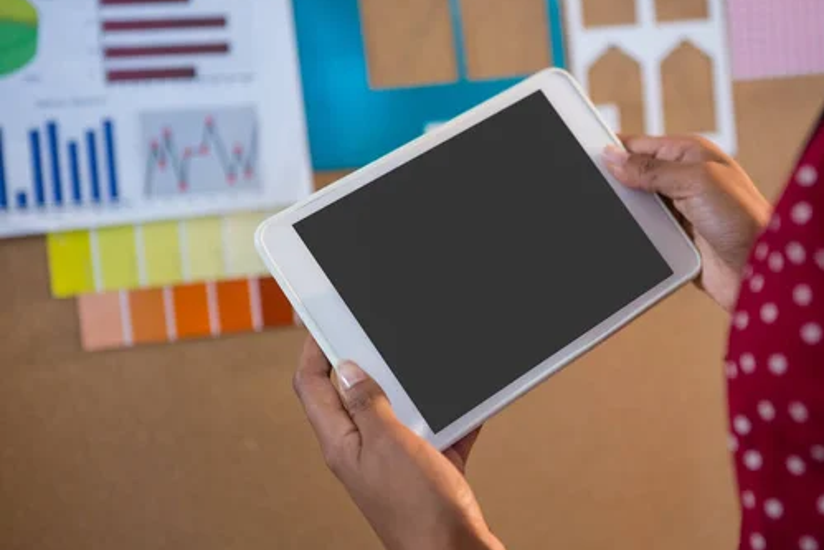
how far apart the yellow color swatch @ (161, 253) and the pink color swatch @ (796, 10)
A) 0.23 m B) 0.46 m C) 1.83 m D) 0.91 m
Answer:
B
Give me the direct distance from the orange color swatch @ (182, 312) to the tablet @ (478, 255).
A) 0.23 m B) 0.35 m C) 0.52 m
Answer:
A
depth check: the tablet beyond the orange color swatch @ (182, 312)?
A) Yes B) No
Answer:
B
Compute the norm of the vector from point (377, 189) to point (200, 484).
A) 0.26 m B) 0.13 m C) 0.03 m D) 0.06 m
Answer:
A
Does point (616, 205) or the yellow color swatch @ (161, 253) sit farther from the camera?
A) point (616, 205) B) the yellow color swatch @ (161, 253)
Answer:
B
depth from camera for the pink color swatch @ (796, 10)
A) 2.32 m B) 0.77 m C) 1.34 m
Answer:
B
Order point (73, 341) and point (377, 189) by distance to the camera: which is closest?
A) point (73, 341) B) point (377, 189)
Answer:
B
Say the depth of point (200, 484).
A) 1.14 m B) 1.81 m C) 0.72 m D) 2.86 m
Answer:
C
